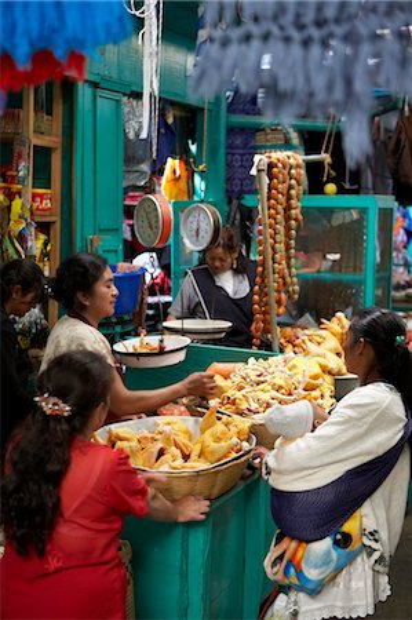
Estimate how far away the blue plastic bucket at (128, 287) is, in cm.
478.5
